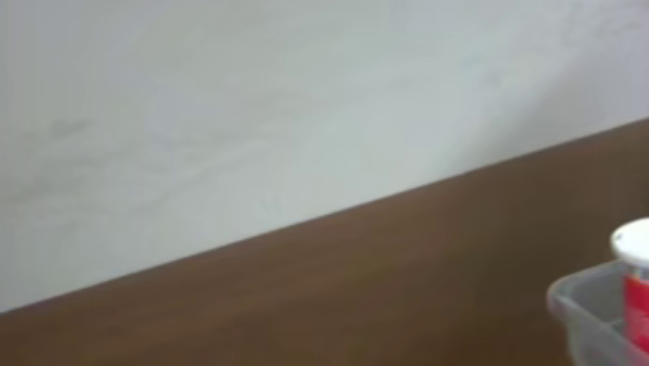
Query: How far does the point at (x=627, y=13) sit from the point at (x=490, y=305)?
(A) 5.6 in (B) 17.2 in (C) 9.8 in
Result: (B) 17.2 in
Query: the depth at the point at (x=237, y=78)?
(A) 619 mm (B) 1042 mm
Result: (A) 619 mm
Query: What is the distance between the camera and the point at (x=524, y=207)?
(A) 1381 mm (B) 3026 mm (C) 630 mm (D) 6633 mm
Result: (C) 630 mm
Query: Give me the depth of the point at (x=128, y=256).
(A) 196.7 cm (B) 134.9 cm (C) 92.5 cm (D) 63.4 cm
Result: (D) 63.4 cm
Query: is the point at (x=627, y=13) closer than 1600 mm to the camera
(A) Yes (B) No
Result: (A) Yes
